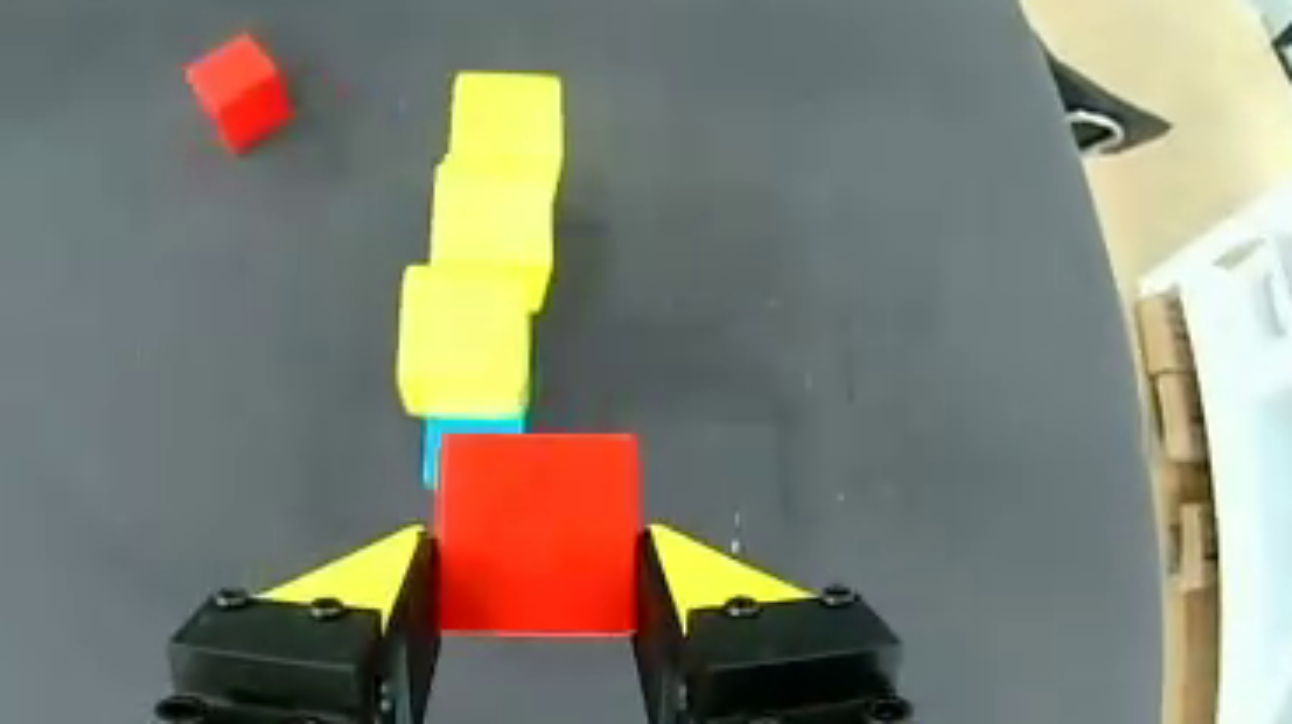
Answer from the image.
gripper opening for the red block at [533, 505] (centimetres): 3
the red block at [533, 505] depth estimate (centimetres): 11
